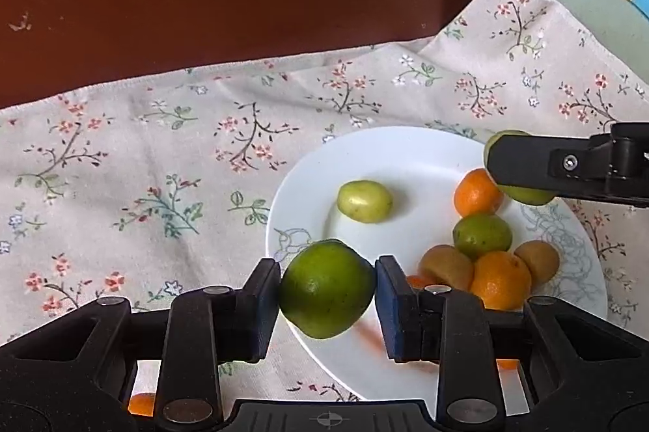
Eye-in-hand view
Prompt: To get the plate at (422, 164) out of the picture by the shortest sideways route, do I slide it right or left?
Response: right

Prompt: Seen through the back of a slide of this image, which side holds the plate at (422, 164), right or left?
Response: left

